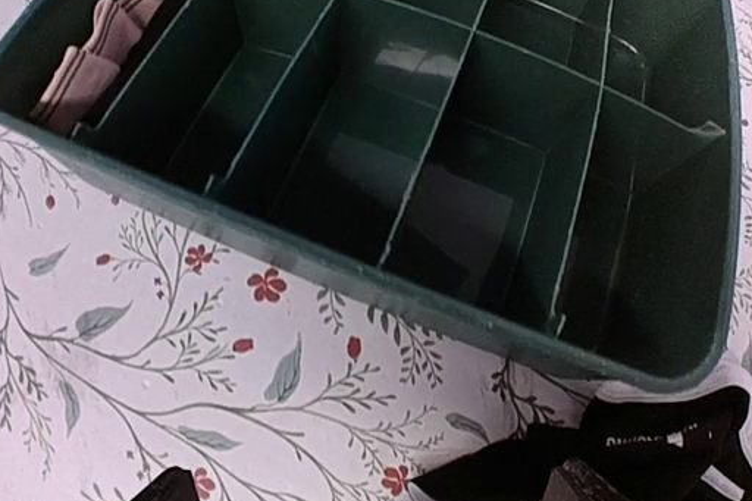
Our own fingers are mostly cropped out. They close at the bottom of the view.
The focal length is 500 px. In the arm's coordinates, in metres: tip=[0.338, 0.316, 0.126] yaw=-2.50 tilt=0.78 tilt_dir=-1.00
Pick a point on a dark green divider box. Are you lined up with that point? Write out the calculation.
Dark green divider box: at (479, 137)
Where the gripper would land if it went straight down: (356, 447)
Error right in the picture ~ 0.065 m
Error up in the picture ~ 0.147 m
Picture right, in the arm's axes = (cos(yaw), sin(yaw)) = (cos(-2.50), sin(-2.50)) = (-0.801, -0.598)
Picture up, in the arm's axes = (-sin(yaw), cos(yaw)) = (0.598, -0.801)
Move = error right * picture right + error up * picture up = 0.065 * (-0.801, -0.598) + 0.147 * (0.598, -0.801) = (0.036, -0.157) m
Goal = tip + move = (0.338, 0.316) + (0.036, -0.157) = (0.374, 0.159) m
Length of the move = sqrt(0.036**2 + (-0.157)**2) = 0.161 m
Lined up (within 0.02 m)? 0.161 >= 0.02, so no
